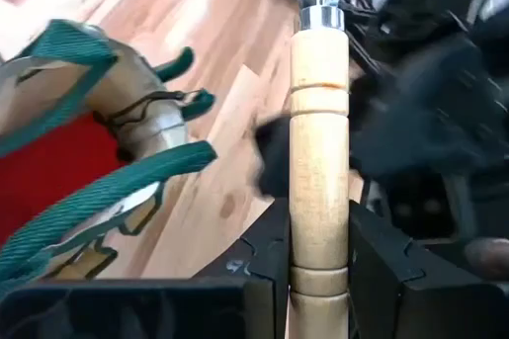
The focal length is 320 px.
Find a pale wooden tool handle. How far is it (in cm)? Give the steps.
Pixel: (319, 152)
Endpoints: (291, 183), (347, 183)
Span in pixels = 347 - 291 = 56 px
Actual span ≈ 1.6 cm
Distance = focal length * actual span / span in pixels = 320 * 1.6 / 56 = 9.1 cm
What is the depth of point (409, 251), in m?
0.07
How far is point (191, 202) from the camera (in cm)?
38.7
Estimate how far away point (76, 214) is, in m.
0.13
